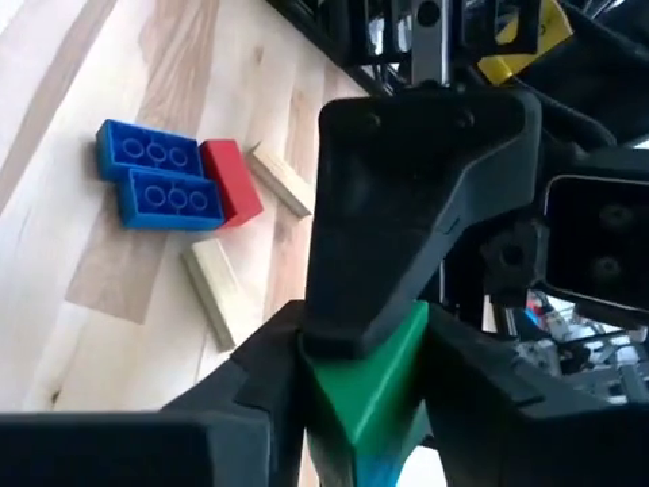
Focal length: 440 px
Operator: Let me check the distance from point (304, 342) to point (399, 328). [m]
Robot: ~0.020 metres.
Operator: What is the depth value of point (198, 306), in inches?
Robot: ~11.6 inches.
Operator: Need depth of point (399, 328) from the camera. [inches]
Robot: ~3.4 inches.
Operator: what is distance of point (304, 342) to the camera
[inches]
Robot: ~3.1 inches.
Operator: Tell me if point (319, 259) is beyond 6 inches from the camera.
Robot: No.
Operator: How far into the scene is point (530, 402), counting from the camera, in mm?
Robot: ~61 millimetres.
